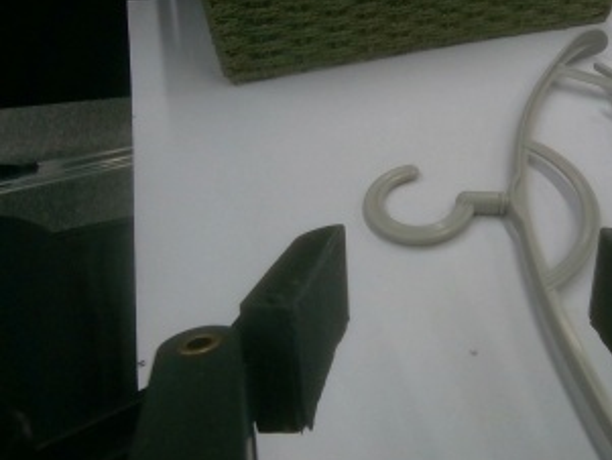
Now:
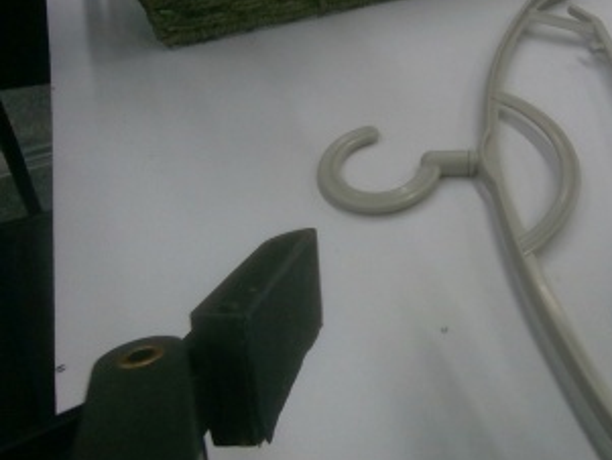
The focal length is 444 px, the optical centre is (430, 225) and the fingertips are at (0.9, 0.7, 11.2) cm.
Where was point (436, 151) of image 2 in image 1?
[470, 191]
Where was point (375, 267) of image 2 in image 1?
[413, 293]
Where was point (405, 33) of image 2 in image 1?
[444, 80]
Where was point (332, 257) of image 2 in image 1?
[375, 282]
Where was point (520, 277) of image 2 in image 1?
[543, 310]
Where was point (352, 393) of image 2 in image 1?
[391, 405]
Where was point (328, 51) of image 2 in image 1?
[374, 94]
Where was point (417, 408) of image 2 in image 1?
[447, 420]
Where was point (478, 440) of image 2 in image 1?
[501, 453]
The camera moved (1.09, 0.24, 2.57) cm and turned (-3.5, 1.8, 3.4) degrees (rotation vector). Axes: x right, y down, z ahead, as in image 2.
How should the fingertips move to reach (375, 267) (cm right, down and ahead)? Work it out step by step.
In image 1: (413, 293)
Lens distortion: small
Corrected for the turn = (413, 293) rotated by (3.5, -1.8, -3.4) degrees = (402, 267)
Disparity in x = 402 − 375 = 27 px
Pixels from centre = 402 − 430 = -28 px
Depth = (focal length × move right − pixels from centre × move ahead) ÷ disparity = (444 × 1.09 − (-28) × 2.57) ÷ 27 = (483.96 − (-71.96)) ÷ 27 = 555.92 ÷ 27 = 20.6 cm
Right of the camera = (x − centre x) × depth ÷ focal length = (375 − 430) × 20.6 ÷ 444 = -2.6 cm
Down from the camera = (y − centre y) × depth ÷ focal length = (267 − 225) × 20.6 ÷ 444 = 1.9 cm
From the fingertips = (right, down, depth) − fingertips = (-2.6, 1.9, 20.6) − (0.9, 0.7, 11.2) = (-3.5, 1.2, 9.4) cm
Between the fingers? no
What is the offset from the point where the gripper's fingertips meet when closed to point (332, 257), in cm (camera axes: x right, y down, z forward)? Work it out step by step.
In image 1: (375, 282)
Lens distortion: small
Corrected for the turn = (375, 282) rotated by (3.5, -1.8, -3.4) degrees = (364, 258)
Disparity in x = 364 − 332 = 32 px
Pixels from centre = 364 − 430 = -66 px
Depth = (focal length × move right − pixels from centre × move ahead) ÷ disparity = (444 × 1.09 − (-66) × 2.57) ÷ 32 = (483.96 − (-169.62)) ÷ 32 = 653.58 ÷ 32 = 20.4 cm
Right of the camera = (x − centre x) × depth ÷ focal length = (332 − 430) × 20.4 ÷ 444 = -4.5 cm
Down from the camera = (y − centre y) × depth ÷ focal length = (257 − 225) × 20.4 ÷ 444 = 1.5 cm
From the fingertips = (right, down, depth) − fingertips = (-4.5, 1.5, 20.4) − (0.9, 0.7, 11.2) = (-5.4, 0.8, 9.2) cm
Between the fingers? no
